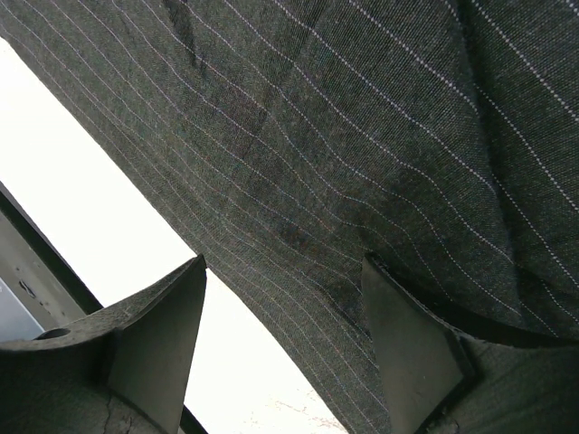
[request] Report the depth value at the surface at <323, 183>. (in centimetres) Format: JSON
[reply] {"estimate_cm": 13.0}
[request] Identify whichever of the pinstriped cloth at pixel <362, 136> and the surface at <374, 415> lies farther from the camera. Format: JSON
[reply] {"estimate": "surface at <374, 415>"}
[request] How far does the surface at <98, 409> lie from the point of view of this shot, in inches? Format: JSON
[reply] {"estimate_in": 2.6}
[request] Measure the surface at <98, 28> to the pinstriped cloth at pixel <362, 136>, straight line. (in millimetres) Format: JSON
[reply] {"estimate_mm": 135}
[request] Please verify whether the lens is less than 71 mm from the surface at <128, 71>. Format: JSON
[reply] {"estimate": false}
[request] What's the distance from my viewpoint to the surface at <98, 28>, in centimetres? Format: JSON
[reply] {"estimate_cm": 16.1}
